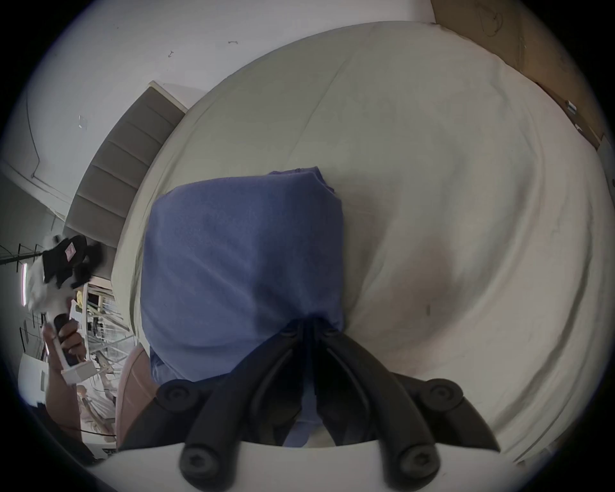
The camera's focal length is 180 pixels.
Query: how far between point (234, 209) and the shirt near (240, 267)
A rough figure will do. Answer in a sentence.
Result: The straight-line distance between point (234, 209) and the shirt near (240, 267) is 4 centimeters.
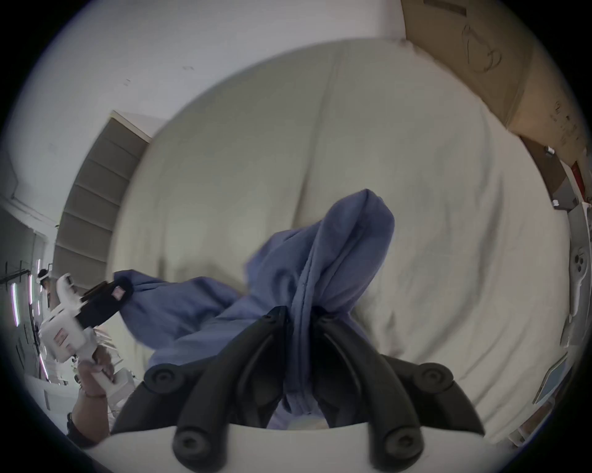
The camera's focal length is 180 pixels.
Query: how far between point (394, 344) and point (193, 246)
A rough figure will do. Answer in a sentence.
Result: The straight-line distance between point (394, 344) and point (193, 246) is 31 centimeters.
